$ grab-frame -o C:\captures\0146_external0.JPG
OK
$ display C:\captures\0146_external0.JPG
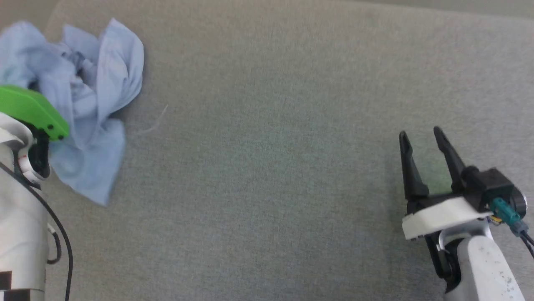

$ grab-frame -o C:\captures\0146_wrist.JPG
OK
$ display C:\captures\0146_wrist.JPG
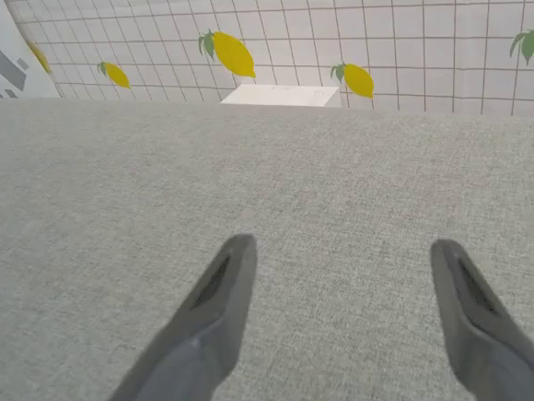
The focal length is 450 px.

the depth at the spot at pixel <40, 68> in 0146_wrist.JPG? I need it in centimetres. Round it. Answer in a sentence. The z-distance from the camera to the spot at pixel <40, 68> in 0146_wrist.JPG is 123 cm.
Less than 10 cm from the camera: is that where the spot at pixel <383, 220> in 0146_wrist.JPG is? No.
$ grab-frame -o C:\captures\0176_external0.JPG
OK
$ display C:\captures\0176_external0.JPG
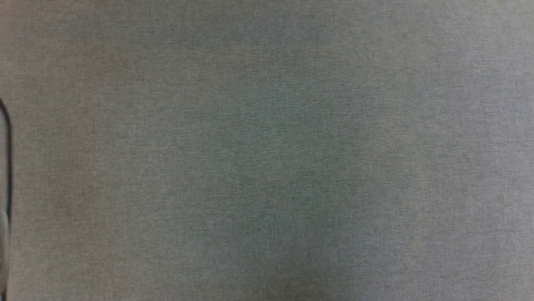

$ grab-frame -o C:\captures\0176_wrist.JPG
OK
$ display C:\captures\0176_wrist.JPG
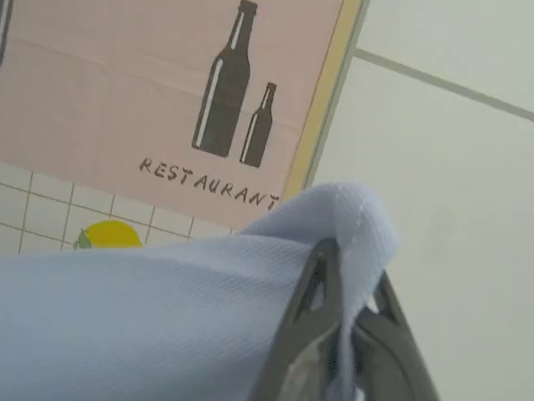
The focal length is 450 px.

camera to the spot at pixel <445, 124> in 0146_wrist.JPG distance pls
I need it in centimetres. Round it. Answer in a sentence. The camera's distance to the spot at pixel <445, 124> in 0146_wrist.JPG comes out to 26 cm.
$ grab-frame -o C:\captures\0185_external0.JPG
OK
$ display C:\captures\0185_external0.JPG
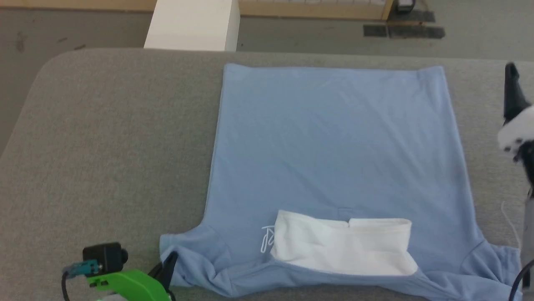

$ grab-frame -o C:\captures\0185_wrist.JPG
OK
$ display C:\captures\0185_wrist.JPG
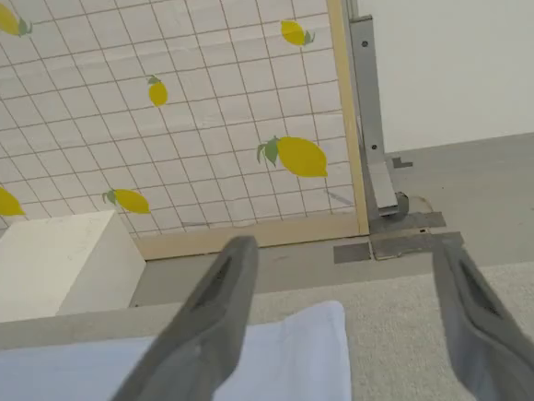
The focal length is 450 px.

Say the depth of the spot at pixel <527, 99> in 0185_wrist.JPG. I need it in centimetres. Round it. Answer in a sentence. The spot at pixel <527, 99> in 0185_wrist.JPG appears at a camera distance of 88 cm.
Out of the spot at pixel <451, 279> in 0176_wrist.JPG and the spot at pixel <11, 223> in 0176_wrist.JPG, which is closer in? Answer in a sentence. Of the spot at pixel <451, 279> in 0176_wrist.JPG and the spot at pixel <11, 223> in 0176_wrist.JPG, the one in front from the camera's view is the spot at pixel <11, 223> in 0176_wrist.JPG.
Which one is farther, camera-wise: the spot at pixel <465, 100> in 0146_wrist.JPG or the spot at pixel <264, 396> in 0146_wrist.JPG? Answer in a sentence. Of the pair the spot at pixel <465, 100> in 0146_wrist.JPG and the spot at pixel <264, 396> in 0146_wrist.JPG, the one farther out is the spot at pixel <465, 100> in 0146_wrist.JPG.
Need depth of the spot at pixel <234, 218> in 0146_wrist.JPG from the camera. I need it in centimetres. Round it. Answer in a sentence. The distance between the lens and the spot at pixel <234, 218> in 0146_wrist.JPG is 22 cm.
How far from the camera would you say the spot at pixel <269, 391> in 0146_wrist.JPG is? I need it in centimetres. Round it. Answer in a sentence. The camera is separated from the spot at pixel <269, 391> in 0146_wrist.JPG by 14 cm.
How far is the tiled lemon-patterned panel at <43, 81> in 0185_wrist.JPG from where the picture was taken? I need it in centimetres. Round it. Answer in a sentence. The camera's distance to the tiled lemon-patterned panel at <43, 81> in 0185_wrist.JPG comes out to 77 cm.
